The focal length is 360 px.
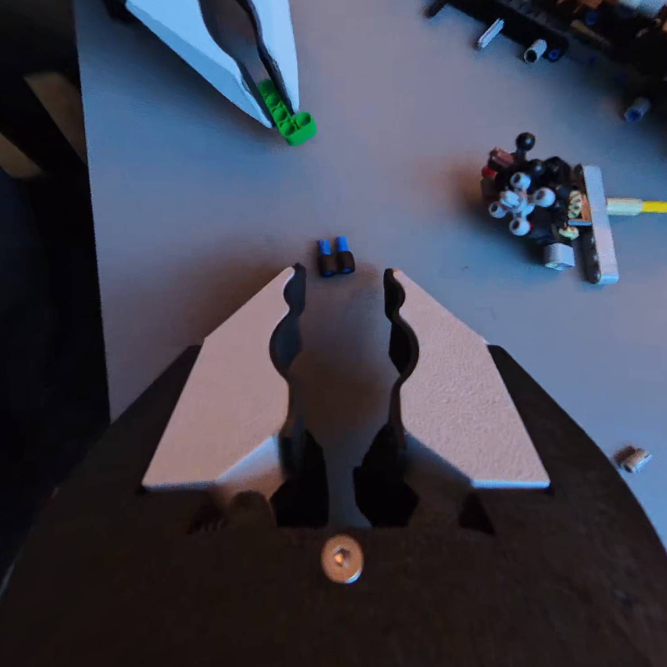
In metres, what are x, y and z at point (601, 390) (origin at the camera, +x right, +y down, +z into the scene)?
(0.109, 0.022, 0.143)

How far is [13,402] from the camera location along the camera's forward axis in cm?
21.6

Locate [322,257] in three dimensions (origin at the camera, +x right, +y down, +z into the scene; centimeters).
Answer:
(-0.4, -3.4, 15.7)

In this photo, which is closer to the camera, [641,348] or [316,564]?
[316,564]

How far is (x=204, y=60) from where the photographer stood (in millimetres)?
141

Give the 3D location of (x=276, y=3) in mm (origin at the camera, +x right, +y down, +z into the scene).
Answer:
(-22, -130, 134)

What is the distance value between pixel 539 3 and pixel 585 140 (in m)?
0.077

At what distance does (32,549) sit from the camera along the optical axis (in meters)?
0.059

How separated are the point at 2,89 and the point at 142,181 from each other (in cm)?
26.3

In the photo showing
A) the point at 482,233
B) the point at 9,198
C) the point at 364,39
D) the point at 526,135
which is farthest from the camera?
the point at 9,198

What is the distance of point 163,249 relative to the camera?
0.169 m

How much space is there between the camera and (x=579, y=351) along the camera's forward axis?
0.480ft

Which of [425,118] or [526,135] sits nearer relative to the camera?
[526,135]

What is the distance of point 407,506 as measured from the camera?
0.466 feet

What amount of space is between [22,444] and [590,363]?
0.298m

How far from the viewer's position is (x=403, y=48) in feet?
0.583

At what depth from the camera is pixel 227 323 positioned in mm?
103

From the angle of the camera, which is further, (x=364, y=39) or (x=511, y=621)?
(x=364, y=39)

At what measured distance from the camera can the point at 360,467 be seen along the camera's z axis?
0.146 meters

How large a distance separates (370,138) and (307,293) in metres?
0.084

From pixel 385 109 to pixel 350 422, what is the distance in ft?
0.497

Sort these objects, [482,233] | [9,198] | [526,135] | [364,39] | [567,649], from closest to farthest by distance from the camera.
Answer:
[567,649]
[526,135]
[482,233]
[364,39]
[9,198]

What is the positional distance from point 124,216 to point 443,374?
0.167 m
